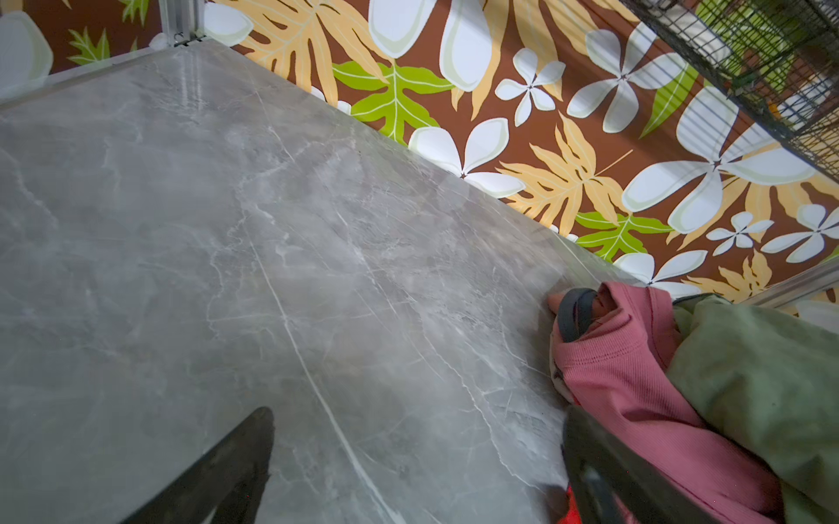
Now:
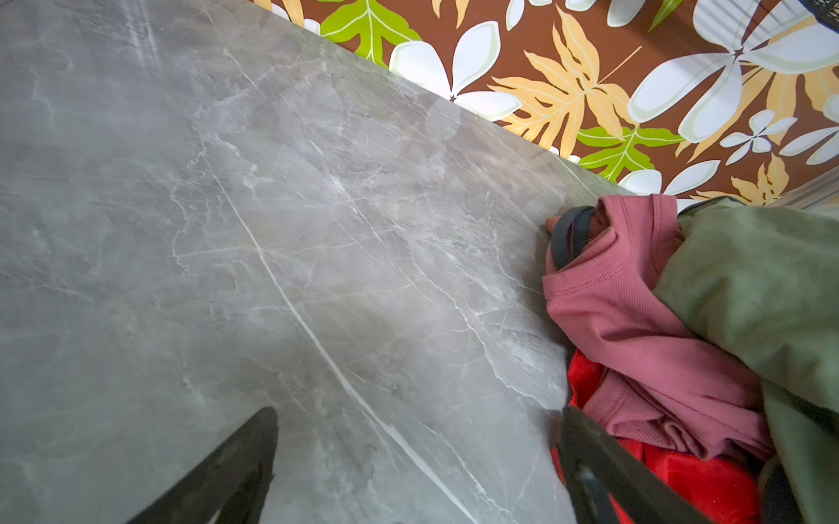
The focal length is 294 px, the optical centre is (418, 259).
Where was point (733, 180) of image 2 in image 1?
[720, 269]
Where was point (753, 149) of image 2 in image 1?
[736, 244]
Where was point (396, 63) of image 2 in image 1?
[415, 143]
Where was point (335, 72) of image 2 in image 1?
[362, 150]
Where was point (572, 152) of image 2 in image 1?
[570, 231]
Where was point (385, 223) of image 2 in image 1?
[400, 295]
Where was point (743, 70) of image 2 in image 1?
[722, 177]
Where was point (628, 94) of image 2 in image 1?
[622, 187]
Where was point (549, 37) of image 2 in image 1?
[552, 135]
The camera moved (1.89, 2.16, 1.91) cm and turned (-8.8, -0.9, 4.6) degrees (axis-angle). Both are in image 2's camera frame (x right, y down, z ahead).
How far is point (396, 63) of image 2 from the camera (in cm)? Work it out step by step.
Same point in image 1: (415, 143)
Lens distortion: small, but non-square pixels can throw off triangulation
Depth by eye ≈ 47.0 cm
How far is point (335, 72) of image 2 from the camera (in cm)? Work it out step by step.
Same point in image 1: (362, 150)
Lens distortion: small, but non-square pixels can throw off triangulation
Depth by eye ≈ 38.0 cm
